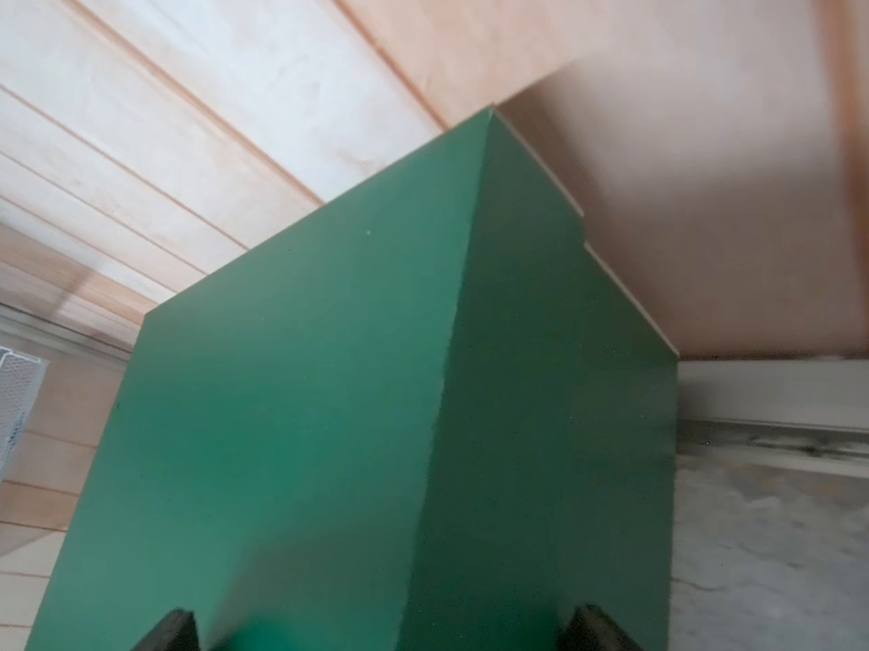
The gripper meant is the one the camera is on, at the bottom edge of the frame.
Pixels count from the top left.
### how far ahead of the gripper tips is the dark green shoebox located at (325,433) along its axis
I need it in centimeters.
1.9 centimeters

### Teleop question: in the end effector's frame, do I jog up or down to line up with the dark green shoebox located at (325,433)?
up

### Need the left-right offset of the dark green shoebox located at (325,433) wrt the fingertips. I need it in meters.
left 0.014 meters

